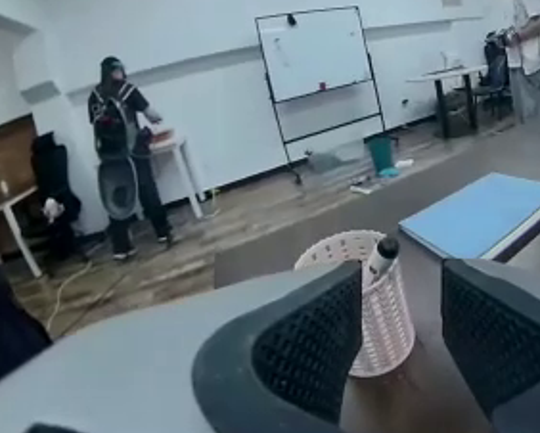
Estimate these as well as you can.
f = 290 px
Range to the spot at (211, 198)?
Answer:
Maybe 3.37 metres.
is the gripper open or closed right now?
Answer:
the gripper is open, with a gap between its two jaws.
Distance from camera: which is greater, the spot at (203, 267) or the spot at (399, 25)?
Answer:
The spot at (399, 25) is deeper.
From the pen at (383, 253), how far is the spot at (391, 79)?
Answer:
Roughly 3.58 metres.
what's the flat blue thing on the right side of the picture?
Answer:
looks like a blue folder or notebook
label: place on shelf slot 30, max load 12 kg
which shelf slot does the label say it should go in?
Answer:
slot 30
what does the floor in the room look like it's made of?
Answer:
it looks like wood or wood-style planks.
Give the depth of the pen at (383, 253) relative to the camera.
Answer:
The pen at (383, 253) sits about 0.19 metres away.
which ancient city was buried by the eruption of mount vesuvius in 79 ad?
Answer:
pompeii
